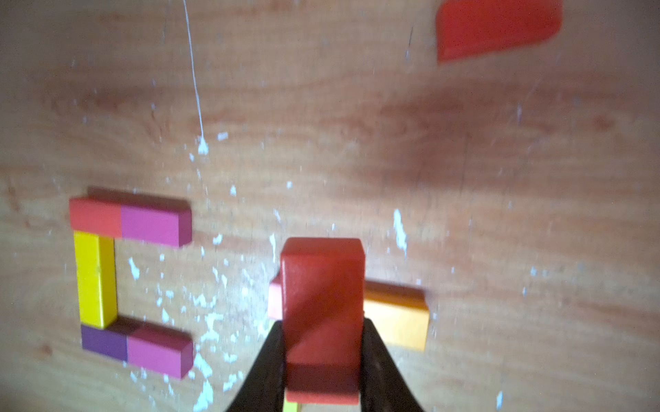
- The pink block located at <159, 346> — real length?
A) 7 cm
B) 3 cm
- A) 7 cm
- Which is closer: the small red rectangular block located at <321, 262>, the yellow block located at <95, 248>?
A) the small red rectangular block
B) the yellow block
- A) the small red rectangular block
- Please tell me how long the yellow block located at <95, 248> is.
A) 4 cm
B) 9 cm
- B) 9 cm
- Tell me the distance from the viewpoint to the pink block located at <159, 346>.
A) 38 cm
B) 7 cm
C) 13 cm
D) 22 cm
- D) 22 cm
